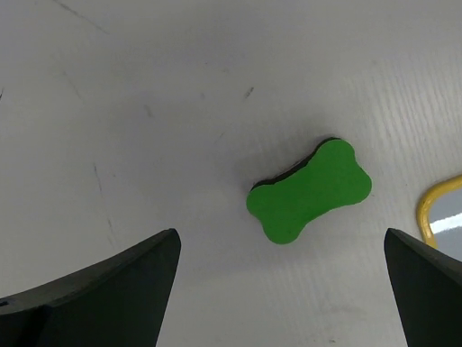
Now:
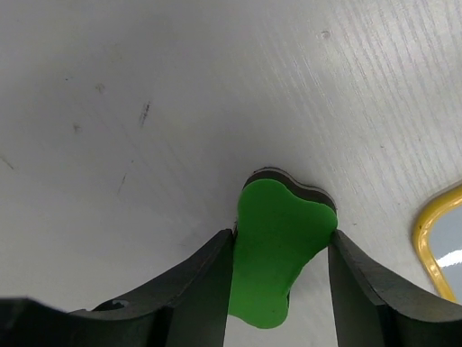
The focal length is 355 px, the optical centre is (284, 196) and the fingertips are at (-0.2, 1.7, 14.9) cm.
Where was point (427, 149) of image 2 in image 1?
[429, 149]
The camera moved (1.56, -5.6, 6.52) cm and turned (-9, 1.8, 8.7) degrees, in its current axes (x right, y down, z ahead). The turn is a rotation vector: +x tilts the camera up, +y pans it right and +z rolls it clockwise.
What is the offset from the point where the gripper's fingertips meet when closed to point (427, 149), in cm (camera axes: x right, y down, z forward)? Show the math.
Match in image 1: (429, 149)
Lens distortion: small
Without the rotation = (429, 149) rotated by (9, -1.8, -8.7) degrees = (408, 70)
Shift in y = 70 - 149 = -79 px
Pixels from centre = 70 - 196 = -126 px
Depth = (focal length * move down - pixels from centre * move ahead) / shift = (355 * (-5.6) - (-126) * 6.52) / (-79) = (-1988 - (-821.52)) / (-79) = -1166.48 / (-79) = 14.8 cm
Right of the camera = (x - centre x) * depth / focal length = (427 - 284) * 14.8 / 355 = 6.0 cm
Down from the camera = (y - centre y) * depth / focal length = (149 - 196) * 14.8 / 355 = -2.0 cm
Offset = (right, down, depth) - fingertips = (6.0, -2.0, 14.8) - (-0.2, 1.7, 14.9) = (6.2, -3.7, -0.1) cm
Would closing now pinch that exact spot? no
